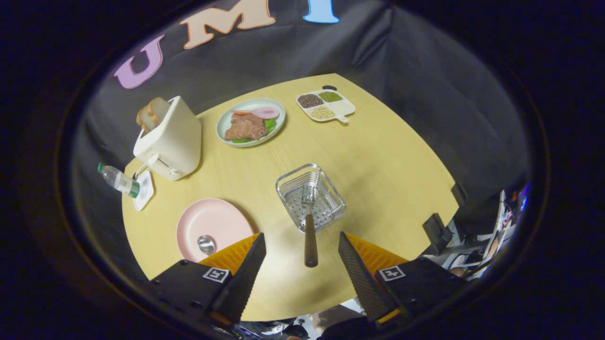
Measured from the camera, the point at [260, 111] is 0.43 metres away.
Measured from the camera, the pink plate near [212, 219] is 0.28 metres away.
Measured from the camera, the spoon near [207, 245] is 0.25 metres away.
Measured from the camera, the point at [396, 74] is 0.52 metres away.
